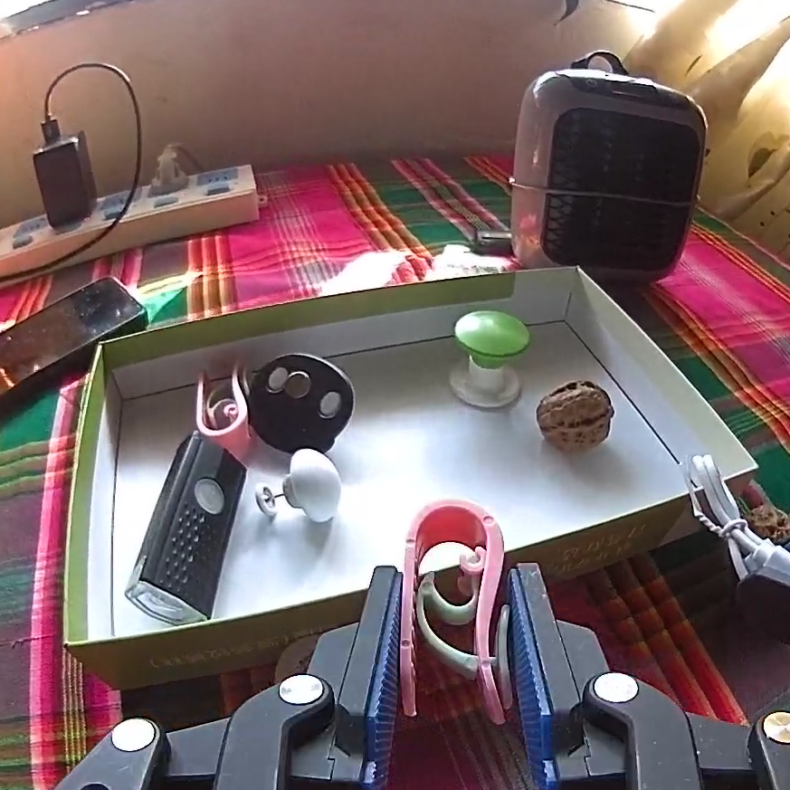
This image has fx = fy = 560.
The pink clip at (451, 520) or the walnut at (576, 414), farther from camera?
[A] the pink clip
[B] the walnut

[B] the walnut

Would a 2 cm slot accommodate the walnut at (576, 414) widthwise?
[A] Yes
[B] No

[B] No

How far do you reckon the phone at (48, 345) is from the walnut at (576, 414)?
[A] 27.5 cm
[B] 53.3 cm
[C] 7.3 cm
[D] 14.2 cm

[A] 27.5 cm

